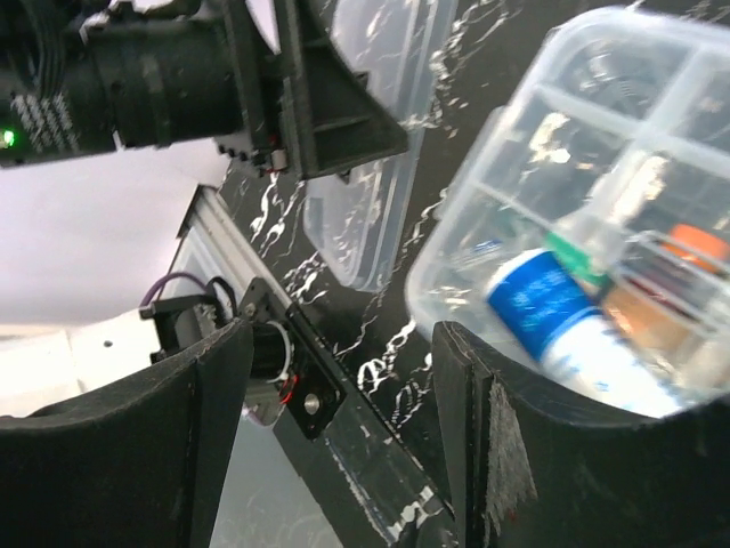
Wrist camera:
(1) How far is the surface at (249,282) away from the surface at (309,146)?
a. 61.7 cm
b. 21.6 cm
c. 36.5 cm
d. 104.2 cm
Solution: c
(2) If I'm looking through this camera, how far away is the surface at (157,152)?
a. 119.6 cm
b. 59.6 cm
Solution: b
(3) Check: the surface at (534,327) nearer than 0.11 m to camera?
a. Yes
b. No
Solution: b
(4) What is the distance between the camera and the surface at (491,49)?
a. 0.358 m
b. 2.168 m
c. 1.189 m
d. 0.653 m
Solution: a
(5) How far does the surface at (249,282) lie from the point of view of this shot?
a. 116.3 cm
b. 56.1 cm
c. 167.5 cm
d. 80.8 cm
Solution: b
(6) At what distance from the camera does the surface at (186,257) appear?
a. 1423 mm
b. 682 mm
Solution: b
